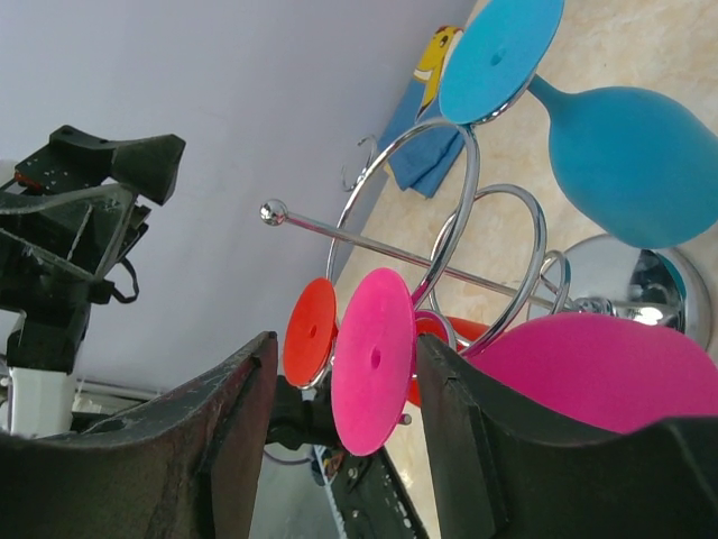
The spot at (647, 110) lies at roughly 23.2 centimetres from the camera.
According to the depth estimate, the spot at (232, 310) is 87.9 centimetres from the camera.
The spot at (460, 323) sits 35.0 centimetres from the camera.
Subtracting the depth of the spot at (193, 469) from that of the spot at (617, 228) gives 20.9 centimetres.
